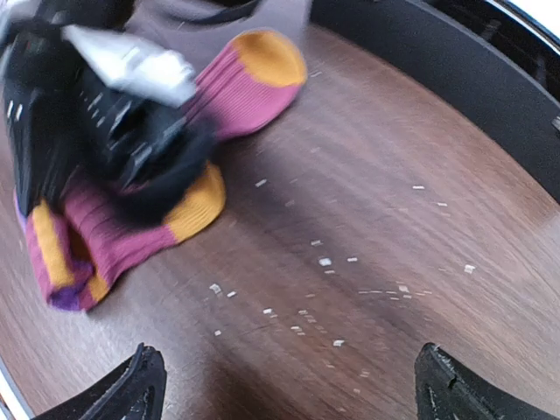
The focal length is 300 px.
Query: Give me the range from the camera to pixel 108,251. In mm, please.
Result: 139
Query: Give me the range from the camera to pixel 415,83. In mm, please.
Result: 257
Query: Give me the range from the camera to pixel 105,130. In mm, please.
Result: 76
Query: Give me the range from the camera to pixel 61,225. In mm, please.
Result: 132
Query: Give me the range from the camera to pixel 67,148. In mm, please.
Result: 125
Query: Give me the range from the camera to pixel 236,161. In mm, please.
Result: 186
Query: Pixel 180,137: more than 200 mm from the lens or not? Write 1 for yes and 0 for no.
Result: 0
